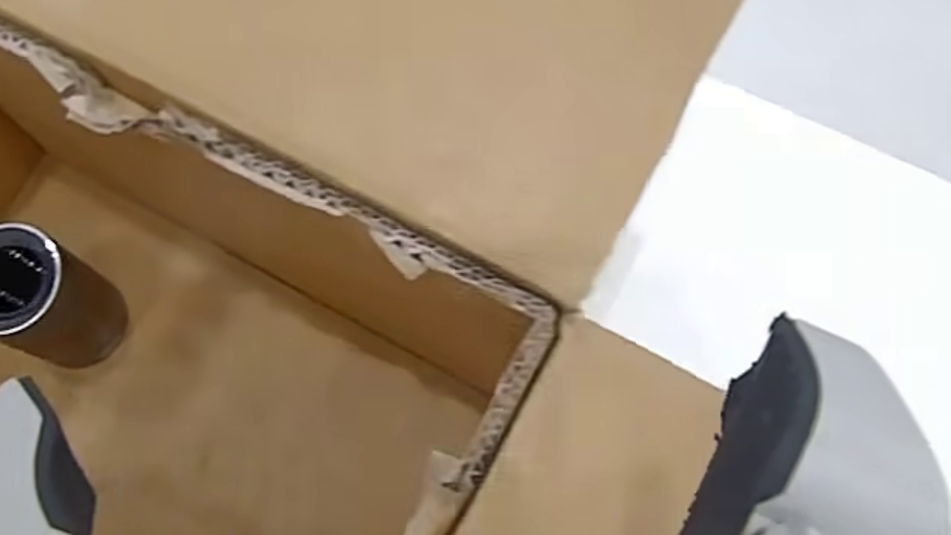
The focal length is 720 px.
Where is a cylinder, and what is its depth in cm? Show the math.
Pixel: (15, 287)
Edge pixels: (15, 345), (64, 248)
Size in pixels = √((64 − 15)² + (345 − 248)²) = 109 px
Real size ≈ 4.6 cm
Depth = focal length × real size ÷ size in pixels = 720 × 4.6 ÷ 109 = 30.4 cm
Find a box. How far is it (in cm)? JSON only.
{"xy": [344, 71], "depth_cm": 21.7}
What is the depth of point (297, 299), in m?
0.37
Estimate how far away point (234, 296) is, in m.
0.37
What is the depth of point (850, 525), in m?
0.08
